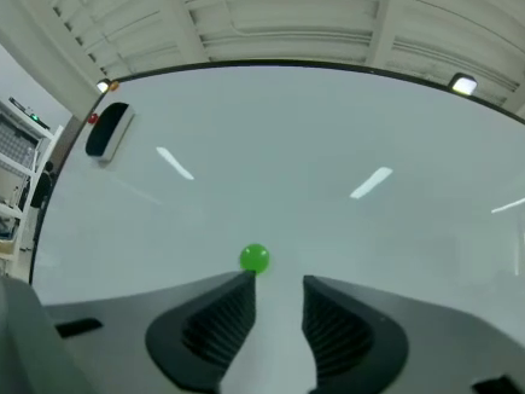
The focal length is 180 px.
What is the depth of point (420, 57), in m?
1.167
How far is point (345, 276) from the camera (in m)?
0.178
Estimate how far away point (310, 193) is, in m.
0.216
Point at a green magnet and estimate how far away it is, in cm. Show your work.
Pixel: (252, 260)
Edges: (240, 253), (268, 262)
Apparent size = sqrt((268 - 240)^2 + (262 - 253)^2) = 29 px
Physical size: about 3.2 cm
Depth = focal length * physical size / apparent size = 180 * 3.2 / 29 = 19.9 cm
